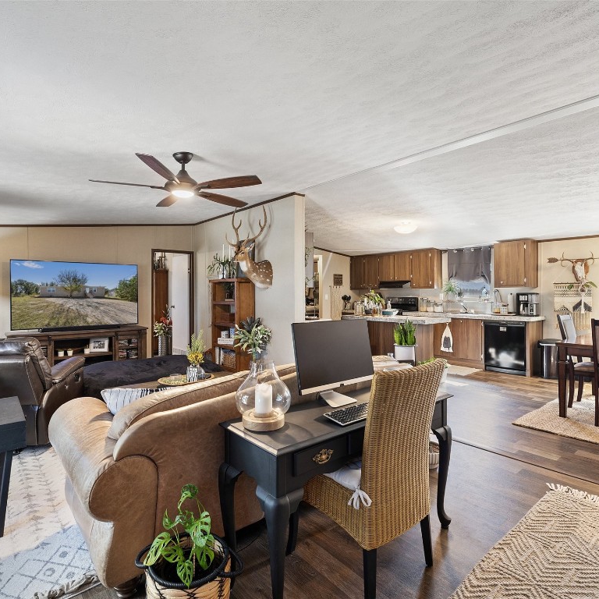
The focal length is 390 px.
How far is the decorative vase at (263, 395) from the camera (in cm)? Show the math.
Edges: (263, 358), (263, 432)
Actual size ≈ 33.8 cm
Size in the image = 432 - 358 = 74 px
Distance = focal length · actual size / size in the image = 390 · 33.8 / 74 = 178.1 cm
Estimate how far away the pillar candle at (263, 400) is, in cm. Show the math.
Edges: (264, 383), (263, 416)
Actual size ≈ 15.2 cm
Size in the image = √((264 - 263)² + (416 - 383)²) = 33 px
Distance = focal length · actual size / size in the image = 390 · 15.2 / 33 = 179.6 cm
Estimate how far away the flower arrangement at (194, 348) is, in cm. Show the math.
Edges: (199, 330), (197, 366)
Actual size ≈ 36.4 cm
Size in the image = √((199 - 197)² + (366 - 330)²) = 36 px
Distance = focal length · actual size / size in the image = 390 · 36.4 / 36 = 394.3 cm
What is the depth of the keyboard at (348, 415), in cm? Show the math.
Edges: (323, 416), (368, 403)
Actual size ≈ 22.0 cm
Size in the image = √((368 - 323)² + (416 - 403)²) = 47 px
Distance = focal length · actual size / size in the image = 390 · 22.0 / 47 = 182.6 cm
